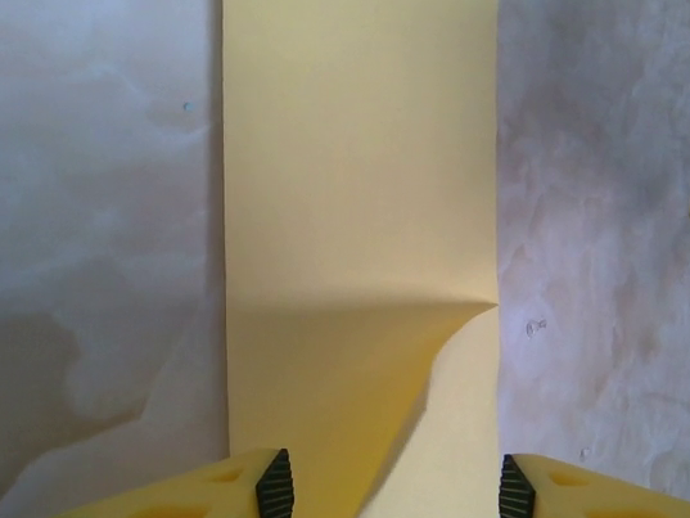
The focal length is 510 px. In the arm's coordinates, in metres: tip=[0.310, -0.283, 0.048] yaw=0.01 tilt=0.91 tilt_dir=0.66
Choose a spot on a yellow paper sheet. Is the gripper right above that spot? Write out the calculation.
Yellow paper sheet: at (359, 81)
Going straight down, the gripper lands at: (298, 445)
Offset right in the image ≈ 0.014 m
Offset up in the image ≈ 0.089 m
Image right, in the arm's axes = (cos(yaw), sin(yaw)) = (cos(0.01), sin(0.01)) = (1.000, 0.010)
Image up, in the arm's axes = (-sin(yaw), cos(yaw)) = (-0.010, 1.000)
Move = offset right × image right + offset up × image up = 0.014 × (1.000, 0.010) + 0.089 × (-0.010, 1.000) = (0.013, 0.089) m
Target = tip + move = (0.310, -0.283) + (0.013, 0.089) = (0.323, -0.194) m
Length of the move = √(0.013² + 0.089²) = 0.090 m
Lined up (within 0.02 m)? 0.090 ≥ 0.02, so no
